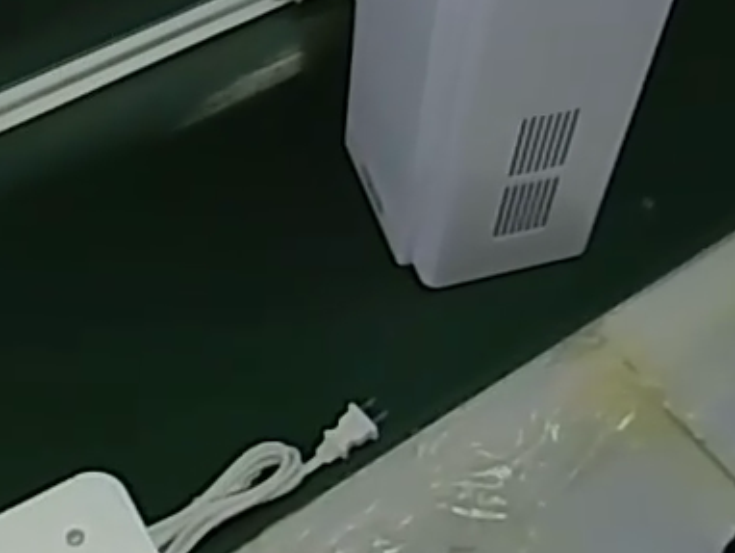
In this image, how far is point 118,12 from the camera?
1.004m

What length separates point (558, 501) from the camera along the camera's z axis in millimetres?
755

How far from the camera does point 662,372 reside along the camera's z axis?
0.822 m

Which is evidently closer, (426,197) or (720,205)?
(426,197)

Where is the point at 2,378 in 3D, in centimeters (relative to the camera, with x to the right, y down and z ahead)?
(-30.7, 8.6, 95.5)

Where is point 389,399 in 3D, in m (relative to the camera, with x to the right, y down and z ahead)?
(0.016, 0.094, 0.895)

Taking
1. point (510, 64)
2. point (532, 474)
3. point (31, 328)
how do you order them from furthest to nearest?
point (31, 328), point (532, 474), point (510, 64)

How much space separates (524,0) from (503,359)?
33.2 cm

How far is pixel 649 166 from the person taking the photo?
1.305m

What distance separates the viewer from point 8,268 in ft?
3.106

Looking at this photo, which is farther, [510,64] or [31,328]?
[31,328]

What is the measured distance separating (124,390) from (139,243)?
0.124m

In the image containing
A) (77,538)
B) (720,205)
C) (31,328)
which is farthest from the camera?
(720,205)

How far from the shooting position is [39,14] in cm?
100.7

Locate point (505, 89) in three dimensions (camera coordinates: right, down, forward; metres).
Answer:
(0.083, -0.113, 0.698)

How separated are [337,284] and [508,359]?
0.144 meters

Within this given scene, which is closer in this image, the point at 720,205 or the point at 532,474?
the point at 532,474

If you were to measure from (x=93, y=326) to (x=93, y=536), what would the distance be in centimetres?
62.7

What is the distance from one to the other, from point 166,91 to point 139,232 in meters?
0.123

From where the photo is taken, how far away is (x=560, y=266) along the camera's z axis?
2.895 feet

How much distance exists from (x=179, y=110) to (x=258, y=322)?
19.0 centimetres

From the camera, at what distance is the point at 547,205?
2.679 feet

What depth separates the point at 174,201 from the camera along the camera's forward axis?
0.947 m
